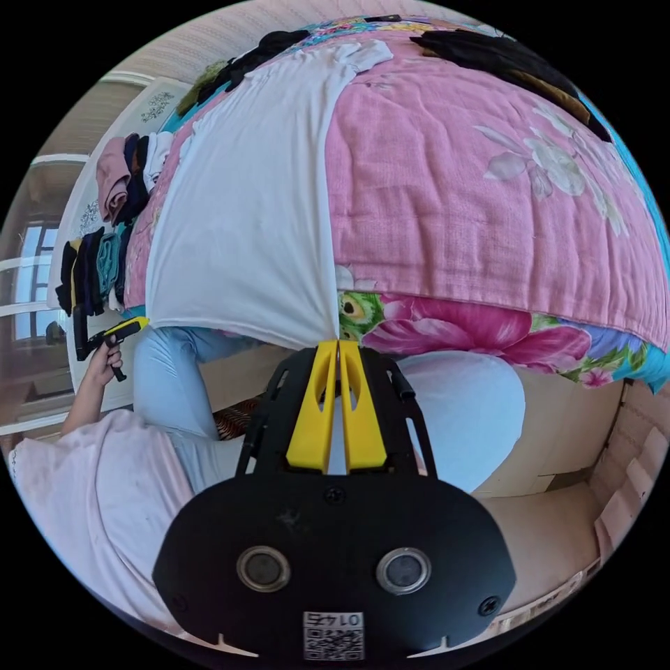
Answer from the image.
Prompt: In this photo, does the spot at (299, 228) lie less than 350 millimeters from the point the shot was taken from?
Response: yes

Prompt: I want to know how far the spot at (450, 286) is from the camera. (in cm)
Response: That's 12 centimeters.

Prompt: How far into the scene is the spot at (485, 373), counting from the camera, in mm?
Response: It's 134 millimeters away.

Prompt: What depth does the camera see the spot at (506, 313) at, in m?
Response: It's roughly 0.11 meters from the lens.

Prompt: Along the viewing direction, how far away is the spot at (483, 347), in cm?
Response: Close to 14 centimeters.

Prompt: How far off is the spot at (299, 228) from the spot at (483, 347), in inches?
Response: Approximately 7 inches.

